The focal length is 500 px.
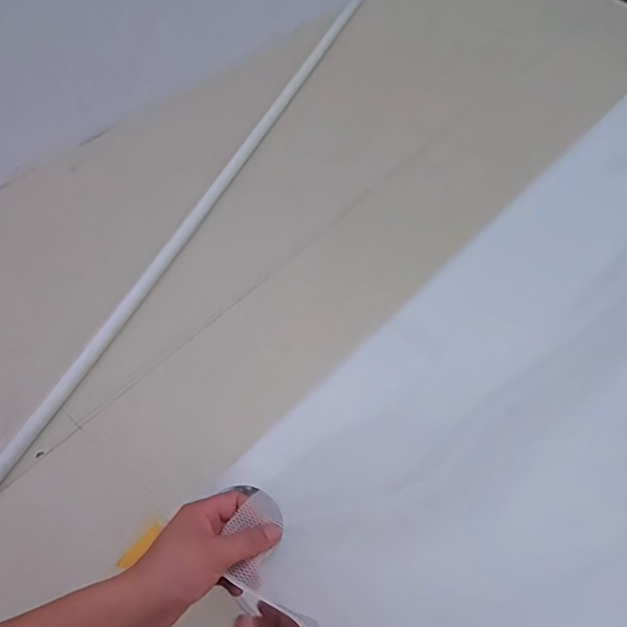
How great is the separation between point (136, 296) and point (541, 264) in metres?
0.673

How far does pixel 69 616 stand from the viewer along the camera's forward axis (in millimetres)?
319

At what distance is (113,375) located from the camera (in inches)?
28.69

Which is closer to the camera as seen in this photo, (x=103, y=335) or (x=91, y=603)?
(x=91, y=603)

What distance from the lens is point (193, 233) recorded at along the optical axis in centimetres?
91.2

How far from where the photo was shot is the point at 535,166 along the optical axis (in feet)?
3.788

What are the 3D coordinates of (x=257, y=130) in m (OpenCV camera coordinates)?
(-0.126, -0.369, 1.114)

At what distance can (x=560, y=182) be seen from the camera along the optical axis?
109.5 centimetres

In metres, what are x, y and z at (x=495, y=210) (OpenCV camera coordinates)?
(0.328, -0.181, 1.061)

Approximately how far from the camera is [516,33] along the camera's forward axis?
1616mm

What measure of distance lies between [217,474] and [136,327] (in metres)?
0.275

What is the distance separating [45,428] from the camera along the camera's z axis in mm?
656

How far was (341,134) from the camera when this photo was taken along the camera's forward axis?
45.11 inches

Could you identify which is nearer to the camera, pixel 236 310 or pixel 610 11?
pixel 236 310

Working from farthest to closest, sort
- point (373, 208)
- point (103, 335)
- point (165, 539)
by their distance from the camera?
point (373, 208) > point (103, 335) > point (165, 539)

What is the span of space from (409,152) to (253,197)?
1.167 ft

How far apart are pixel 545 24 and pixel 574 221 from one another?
834 mm

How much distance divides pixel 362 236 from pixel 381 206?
95 mm

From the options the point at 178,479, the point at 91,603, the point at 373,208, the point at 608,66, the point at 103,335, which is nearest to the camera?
the point at 91,603

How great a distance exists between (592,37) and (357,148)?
813mm

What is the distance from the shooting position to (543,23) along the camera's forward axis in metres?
1.598

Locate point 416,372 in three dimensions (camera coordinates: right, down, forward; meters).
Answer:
(0.145, 0.090, 0.764)

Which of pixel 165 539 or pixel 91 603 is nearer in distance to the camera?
pixel 91 603
